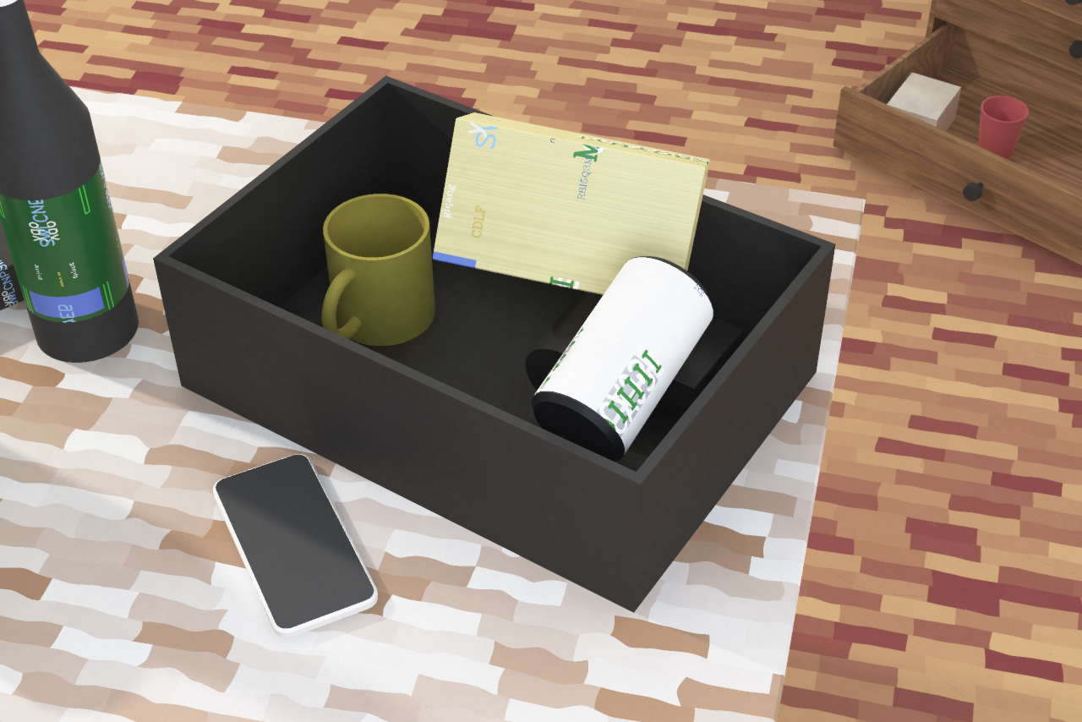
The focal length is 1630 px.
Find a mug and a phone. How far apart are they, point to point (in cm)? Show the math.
Mug: pixel (379, 284), depth ≈ 116.1 cm
Phone: pixel (294, 545), depth ≈ 105.6 cm
Offset across the image ≈ 18.0 cm
Depth offset = 116.1 - 105.6 = 10.5 cm
Distance = √(offset across the image² + depth offset²) = √(18.0² + 10.5²) = 20.8 cm
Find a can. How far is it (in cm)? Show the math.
Location: (624, 357)
Edges: (569, 440), (681, 267)
Span in the image = √((681 - 569)² + (440 - 267)²) = 206 px
Actual span ≈ 12.9 cm
Depth = focal length · actual span / span in the image = 1630 · 12.9 / 206 = 102.1 cm
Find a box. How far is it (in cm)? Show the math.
Location: (563, 203)
Edges: (445, 185), (694, 234)
Span in the image = √((694 - 445)² + (234 - 185)²) = 254 px
Actual span ≈ 16.7 cm
Depth = focal length · actual span / span in the image = 1630 · 16.7 / 254 = 107.2 cm
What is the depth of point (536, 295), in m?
1.242
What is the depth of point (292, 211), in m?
1.201
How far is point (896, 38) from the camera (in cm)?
276.3
